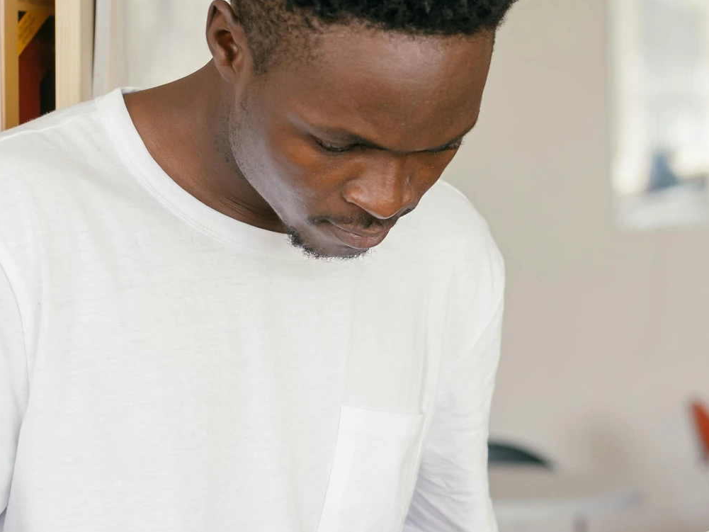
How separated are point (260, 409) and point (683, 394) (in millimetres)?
4317

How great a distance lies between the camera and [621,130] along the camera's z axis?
524cm

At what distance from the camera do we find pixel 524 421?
5.30m

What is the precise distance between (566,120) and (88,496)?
14.0 feet

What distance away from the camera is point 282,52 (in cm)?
106

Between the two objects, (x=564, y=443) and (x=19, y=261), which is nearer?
(x=19, y=261)

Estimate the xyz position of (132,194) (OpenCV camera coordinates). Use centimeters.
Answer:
(-19, -6, 119)

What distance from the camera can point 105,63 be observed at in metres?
1.54

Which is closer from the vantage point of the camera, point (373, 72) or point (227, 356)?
point (373, 72)

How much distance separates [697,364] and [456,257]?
13.6 ft

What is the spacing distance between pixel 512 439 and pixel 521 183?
95 centimetres

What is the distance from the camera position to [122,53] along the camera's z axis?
5.18 meters

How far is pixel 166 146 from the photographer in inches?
47.4

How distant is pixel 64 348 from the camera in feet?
3.73

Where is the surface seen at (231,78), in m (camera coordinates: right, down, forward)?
(-0.10, -0.15, 1.13)

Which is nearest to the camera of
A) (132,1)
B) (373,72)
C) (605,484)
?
(373,72)

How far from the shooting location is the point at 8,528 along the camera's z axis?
1158 mm

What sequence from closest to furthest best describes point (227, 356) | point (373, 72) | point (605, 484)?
point (373, 72) < point (227, 356) < point (605, 484)

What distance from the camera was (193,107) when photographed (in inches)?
47.5

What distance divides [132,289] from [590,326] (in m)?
4.24

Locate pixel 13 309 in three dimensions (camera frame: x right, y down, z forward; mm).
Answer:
(-267, 34, 1108)

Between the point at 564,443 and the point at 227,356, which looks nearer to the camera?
the point at 227,356

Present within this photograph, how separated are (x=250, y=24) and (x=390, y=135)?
15 cm
